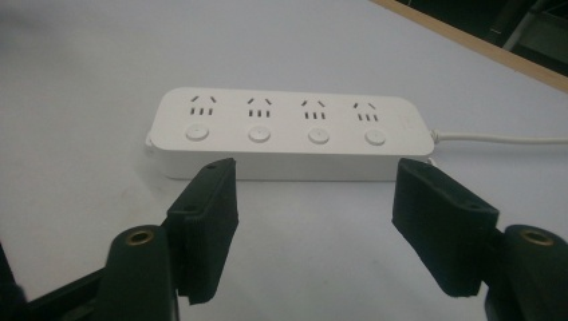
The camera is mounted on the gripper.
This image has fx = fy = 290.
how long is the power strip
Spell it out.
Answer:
eight inches
